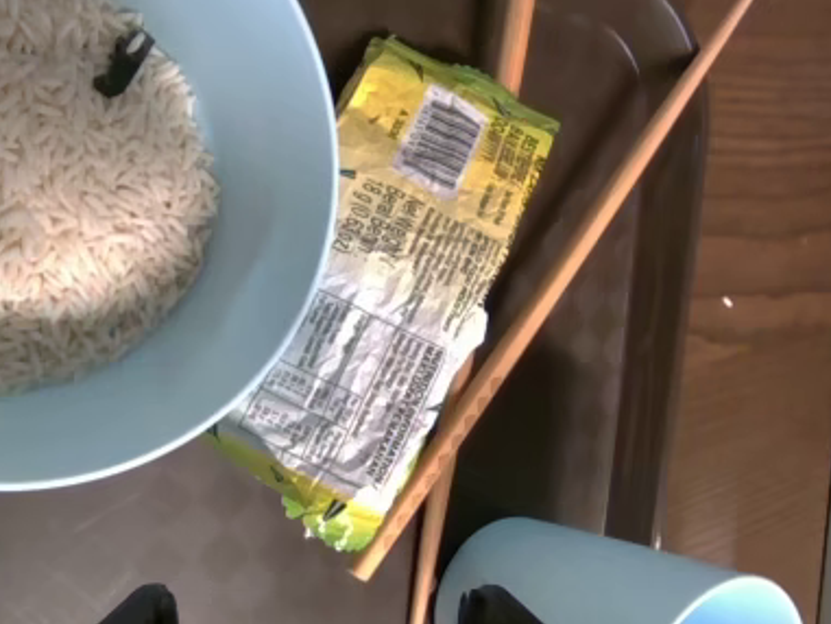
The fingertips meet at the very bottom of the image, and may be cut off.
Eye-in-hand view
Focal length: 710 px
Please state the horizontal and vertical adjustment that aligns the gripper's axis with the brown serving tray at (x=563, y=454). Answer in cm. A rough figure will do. It's 9 centimeters to the right and 7 centimeters down.
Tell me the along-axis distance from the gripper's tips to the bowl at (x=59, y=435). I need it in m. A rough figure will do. About 0.05 meters.
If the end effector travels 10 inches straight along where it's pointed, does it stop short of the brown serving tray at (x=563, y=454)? no
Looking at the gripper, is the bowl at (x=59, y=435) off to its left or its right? Left, no doubt.
